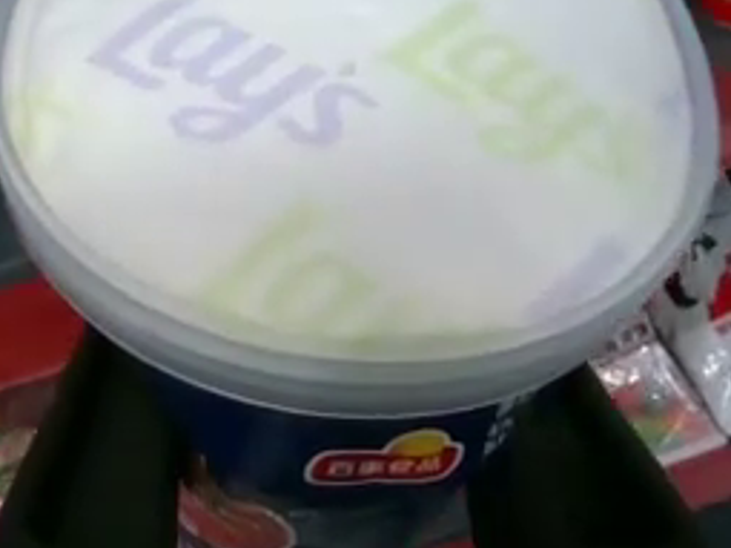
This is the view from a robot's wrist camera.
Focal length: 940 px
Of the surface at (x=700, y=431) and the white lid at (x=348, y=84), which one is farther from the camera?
the surface at (x=700, y=431)
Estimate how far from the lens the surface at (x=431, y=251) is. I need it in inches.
2.8in
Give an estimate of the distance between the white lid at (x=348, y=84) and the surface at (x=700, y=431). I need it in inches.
28.7in
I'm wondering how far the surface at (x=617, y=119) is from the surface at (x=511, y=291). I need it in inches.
0.7in
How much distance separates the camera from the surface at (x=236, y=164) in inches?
2.8in
